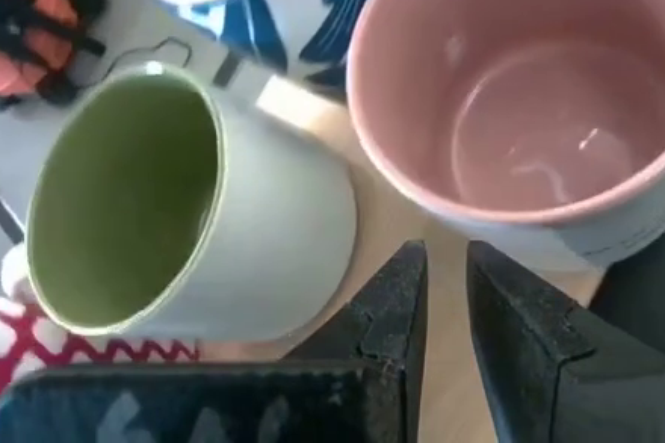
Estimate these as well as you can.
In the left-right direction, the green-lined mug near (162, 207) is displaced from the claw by five inches left.
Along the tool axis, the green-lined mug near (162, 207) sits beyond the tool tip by four inches.
